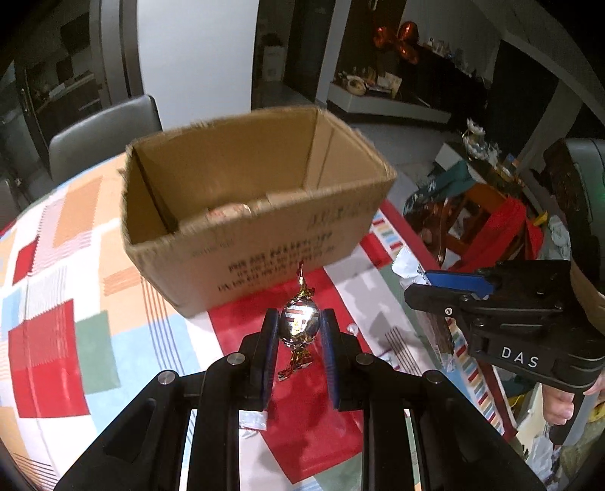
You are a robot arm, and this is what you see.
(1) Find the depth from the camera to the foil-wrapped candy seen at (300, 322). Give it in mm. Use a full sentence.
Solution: Looking through the camera, the foil-wrapped candy seen at (300, 322) is about 111 mm away.
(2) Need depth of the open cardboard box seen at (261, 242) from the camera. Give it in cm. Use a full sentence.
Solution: The distance between the lens and the open cardboard box seen at (261, 242) is 18.0 cm.
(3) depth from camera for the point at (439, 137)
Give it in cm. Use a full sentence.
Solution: Relative to the camera, the point at (439, 137) sits at a depth of 251.7 cm.
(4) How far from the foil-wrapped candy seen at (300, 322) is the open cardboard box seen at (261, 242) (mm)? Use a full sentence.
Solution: The distance separating the open cardboard box seen at (261, 242) and the foil-wrapped candy seen at (300, 322) is roughly 87 mm.
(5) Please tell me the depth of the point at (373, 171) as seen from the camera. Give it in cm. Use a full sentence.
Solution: The point at (373, 171) has a depth from the camera of 22.1 cm.
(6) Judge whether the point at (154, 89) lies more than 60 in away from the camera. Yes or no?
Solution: No
